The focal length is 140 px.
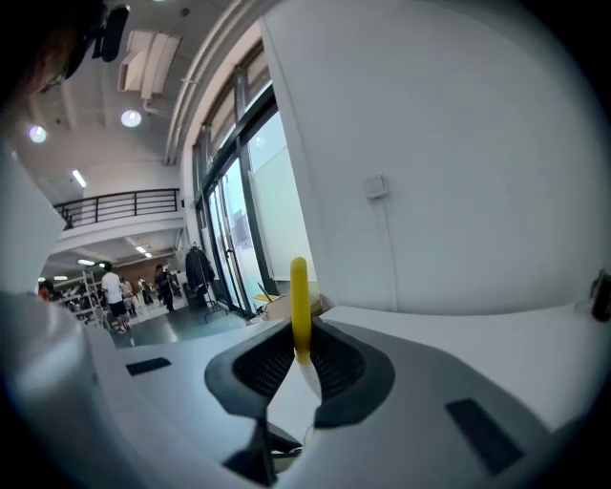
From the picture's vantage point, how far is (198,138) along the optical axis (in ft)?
8.480

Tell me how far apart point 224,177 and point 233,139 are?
0.616 m

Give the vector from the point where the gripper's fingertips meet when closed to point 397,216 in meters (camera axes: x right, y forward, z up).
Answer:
(0.340, 0.348, 0.163)

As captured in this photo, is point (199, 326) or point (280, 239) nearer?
point (280, 239)

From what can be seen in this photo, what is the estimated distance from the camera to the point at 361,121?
0.448m

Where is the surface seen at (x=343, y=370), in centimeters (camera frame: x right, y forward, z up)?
(2.3, 6.7, -7.1)

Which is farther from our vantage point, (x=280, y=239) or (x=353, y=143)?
(x=280, y=239)

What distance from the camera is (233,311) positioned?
2517 mm

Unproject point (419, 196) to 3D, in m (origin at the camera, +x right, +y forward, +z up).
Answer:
(0.386, 0.390, 0.170)

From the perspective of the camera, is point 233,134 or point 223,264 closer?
point 233,134

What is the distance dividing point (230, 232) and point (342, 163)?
1.911 m

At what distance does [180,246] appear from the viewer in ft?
10.741

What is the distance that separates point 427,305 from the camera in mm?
413

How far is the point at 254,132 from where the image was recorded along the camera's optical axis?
1343mm

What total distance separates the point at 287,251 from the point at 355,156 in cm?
96.4

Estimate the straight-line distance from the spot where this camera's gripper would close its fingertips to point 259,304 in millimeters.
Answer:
2043

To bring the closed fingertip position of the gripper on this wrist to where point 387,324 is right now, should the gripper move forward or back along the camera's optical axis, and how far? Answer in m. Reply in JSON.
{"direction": "forward", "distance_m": 0.322}

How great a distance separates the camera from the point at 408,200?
419 mm

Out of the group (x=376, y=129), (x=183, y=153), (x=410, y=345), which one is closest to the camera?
(x=410, y=345)

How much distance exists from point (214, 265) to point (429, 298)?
3254 millimetres

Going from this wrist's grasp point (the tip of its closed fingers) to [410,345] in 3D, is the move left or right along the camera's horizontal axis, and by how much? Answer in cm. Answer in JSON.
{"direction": "right", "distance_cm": 30.3}

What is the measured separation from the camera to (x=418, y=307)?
1.426 ft

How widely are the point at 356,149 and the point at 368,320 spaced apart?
67.2cm

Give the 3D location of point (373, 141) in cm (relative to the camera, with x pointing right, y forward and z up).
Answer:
(26.4, 44.3, 40.0)

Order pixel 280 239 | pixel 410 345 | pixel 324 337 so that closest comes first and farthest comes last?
pixel 324 337 → pixel 410 345 → pixel 280 239

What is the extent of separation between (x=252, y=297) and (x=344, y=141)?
2073mm

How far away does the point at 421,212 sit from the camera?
1.302 ft
